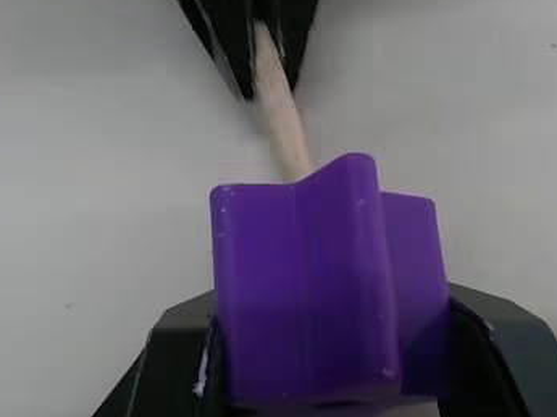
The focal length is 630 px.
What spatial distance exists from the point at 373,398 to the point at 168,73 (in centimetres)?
7.0

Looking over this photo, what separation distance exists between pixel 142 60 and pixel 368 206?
6.0cm

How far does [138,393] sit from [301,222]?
0.030 meters

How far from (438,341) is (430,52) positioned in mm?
63

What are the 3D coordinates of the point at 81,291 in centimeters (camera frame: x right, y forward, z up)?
(-3.1, 9.9, -1.3)

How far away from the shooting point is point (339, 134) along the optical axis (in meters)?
0.112

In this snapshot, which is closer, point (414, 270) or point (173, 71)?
point (414, 270)

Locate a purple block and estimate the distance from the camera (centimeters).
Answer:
(326,304), 7.5 centimeters

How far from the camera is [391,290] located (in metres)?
0.073

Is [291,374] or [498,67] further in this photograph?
[498,67]

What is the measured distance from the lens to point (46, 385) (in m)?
0.093

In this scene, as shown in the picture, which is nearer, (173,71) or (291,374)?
(291,374)

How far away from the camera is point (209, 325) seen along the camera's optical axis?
0.248ft

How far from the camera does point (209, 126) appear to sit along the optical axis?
0.112m

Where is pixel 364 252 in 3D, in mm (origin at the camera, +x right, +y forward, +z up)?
(10, 74, -5)

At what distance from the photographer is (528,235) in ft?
0.353

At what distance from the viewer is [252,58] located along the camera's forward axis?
0.099 meters

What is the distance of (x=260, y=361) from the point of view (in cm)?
7.4
